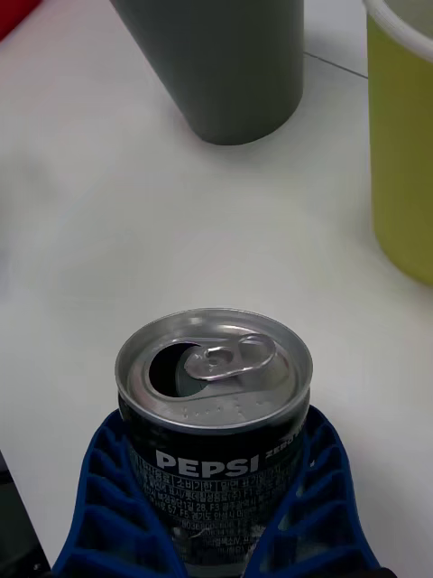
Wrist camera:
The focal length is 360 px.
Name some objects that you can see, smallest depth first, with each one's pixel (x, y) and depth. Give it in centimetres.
- yellow-green paper cup: [400, 32]; 13.3 cm
- gray cup: [234, 69]; 33.5 cm

